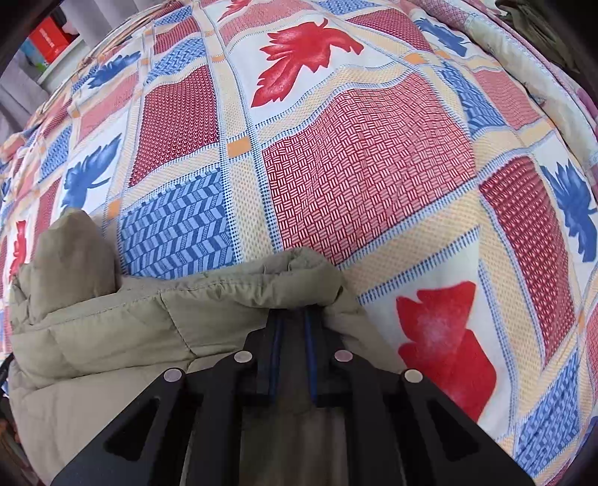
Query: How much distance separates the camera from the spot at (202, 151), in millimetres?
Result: 157 millimetres
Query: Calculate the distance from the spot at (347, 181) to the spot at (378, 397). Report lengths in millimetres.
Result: 105 millimetres
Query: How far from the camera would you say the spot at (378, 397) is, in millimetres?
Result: 54 millimetres
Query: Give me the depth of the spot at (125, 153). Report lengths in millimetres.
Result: 179 millimetres
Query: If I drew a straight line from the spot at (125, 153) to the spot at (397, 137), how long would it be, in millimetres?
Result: 250 millimetres
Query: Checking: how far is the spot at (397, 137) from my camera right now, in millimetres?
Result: 113 millimetres
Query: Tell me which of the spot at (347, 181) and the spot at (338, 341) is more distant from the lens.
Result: the spot at (347, 181)
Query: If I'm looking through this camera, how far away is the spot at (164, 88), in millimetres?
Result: 195 millimetres
